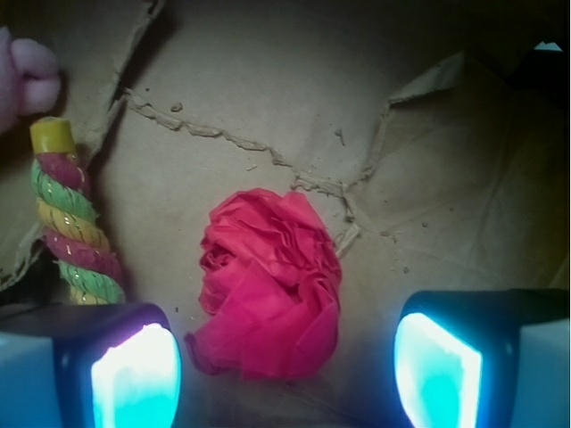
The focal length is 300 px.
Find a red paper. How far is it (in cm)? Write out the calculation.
Location: (268, 262)
Edge pixels: (258, 377), (273, 193)
Size in pixels = √((273 - 258)² + (377 - 193)²) = 185 px
True size ≈ 5.6 cm
Depth = focal length · true size / size in pixels = 300 · 5.6 / 185 = 9.1 cm
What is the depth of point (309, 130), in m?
0.123
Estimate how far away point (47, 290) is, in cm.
11.1
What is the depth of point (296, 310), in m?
0.077
